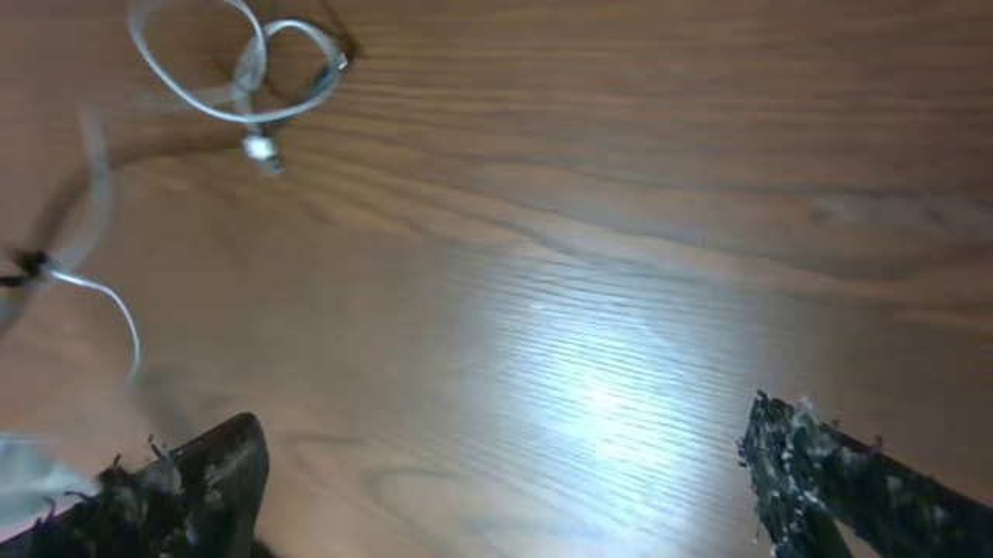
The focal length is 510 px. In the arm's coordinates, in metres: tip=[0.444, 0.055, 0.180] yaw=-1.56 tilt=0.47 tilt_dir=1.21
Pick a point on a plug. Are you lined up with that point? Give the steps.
Plug: pixel (258, 151)
Spot straight below the gripper: (652, 258)
Gap right in the picture ~ -0.278 m
Gap up in the picture ~ 0.051 m
Picture right, in the arm's axes = (cos(yaw), sin(yaw)) = (cos(-1.56), sin(-1.56)) = (0.011, -1.000)
Picture up, in the arm's axes = (-sin(yaw), cos(yaw)) = (1.000, 0.011)
Move = gap right * picture right + gap up * picture up = -0.278 * (0.011, -1.000) + 0.051 * (1.000, 0.011) = (0.048, 0.279) m
New position = tip + move = (0.444, 0.055) + (0.048, 0.279) = (0.492, 0.334) m
Distance to move = sqrt(0.048**2 + 0.279**2) = 0.283 m
Lined up (within 0.02 m)? 0.283 >= 0.02, so no
